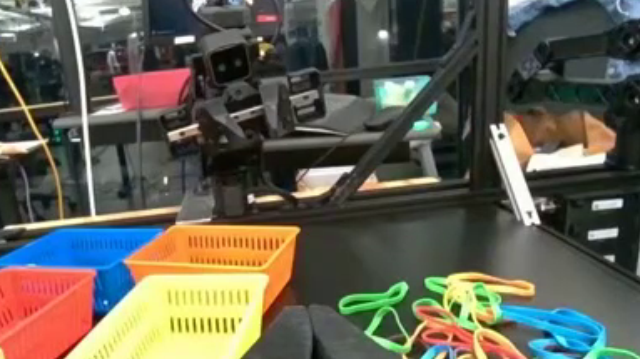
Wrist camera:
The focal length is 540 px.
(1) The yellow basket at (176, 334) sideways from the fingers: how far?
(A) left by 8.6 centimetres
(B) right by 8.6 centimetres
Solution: (A) left by 8.6 centimetres
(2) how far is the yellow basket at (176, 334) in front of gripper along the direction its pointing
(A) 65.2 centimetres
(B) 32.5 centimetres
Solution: (B) 32.5 centimetres
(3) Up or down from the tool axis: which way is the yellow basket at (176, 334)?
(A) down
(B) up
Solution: (A) down
